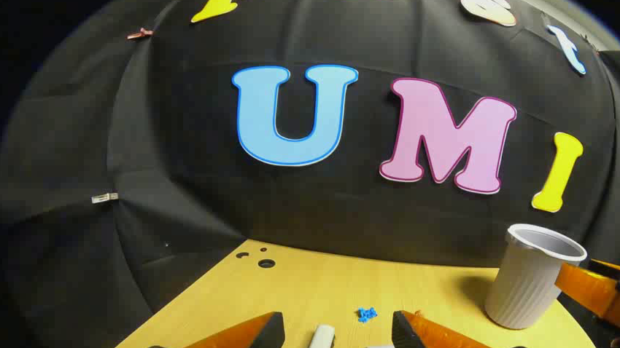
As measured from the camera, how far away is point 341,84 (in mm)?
565

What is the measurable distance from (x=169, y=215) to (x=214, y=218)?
0.539ft

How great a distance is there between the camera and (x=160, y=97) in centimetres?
65.9

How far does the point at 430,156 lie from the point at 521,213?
369mm

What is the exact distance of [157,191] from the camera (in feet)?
2.158

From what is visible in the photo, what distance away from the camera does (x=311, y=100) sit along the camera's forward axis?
0.591 metres

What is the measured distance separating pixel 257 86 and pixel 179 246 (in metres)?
0.636

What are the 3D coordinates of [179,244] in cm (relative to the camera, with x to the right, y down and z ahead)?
(-46.2, 25.7, 68.8)

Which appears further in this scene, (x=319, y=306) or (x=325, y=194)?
(x=325, y=194)

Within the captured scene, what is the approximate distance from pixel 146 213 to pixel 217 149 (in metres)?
0.335

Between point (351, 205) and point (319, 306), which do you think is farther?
point (351, 205)

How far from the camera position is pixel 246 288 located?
501 millimetres

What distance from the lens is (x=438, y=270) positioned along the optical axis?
61.6 cm

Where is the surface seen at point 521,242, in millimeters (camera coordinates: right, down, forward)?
(430, 139, 310)

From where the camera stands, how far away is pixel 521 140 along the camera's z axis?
1.525 ft

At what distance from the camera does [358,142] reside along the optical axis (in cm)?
60.2

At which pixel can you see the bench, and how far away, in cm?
[305, 286], 53.4 cm
